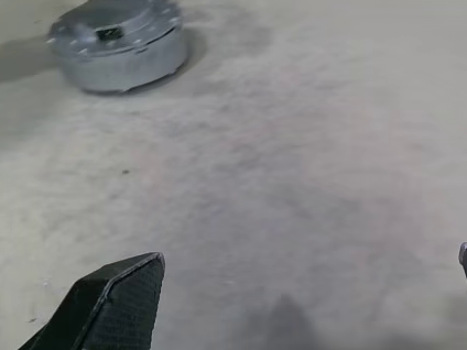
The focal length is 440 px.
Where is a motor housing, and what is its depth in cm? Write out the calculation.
Position in the image: (119, 42)
Opposite edges: (56, 62), (182, 20)
Span in the image = sqrt((182 - 56)**2 + (62 - 20)**2) = 133 px
Real span ~ 8.7 cm
Distance = focal length * real span / span in the image = 440 * 8.7 / 133 = 28.8 cm
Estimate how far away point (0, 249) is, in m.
0.207
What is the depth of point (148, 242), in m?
0.202
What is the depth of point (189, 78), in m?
0.295
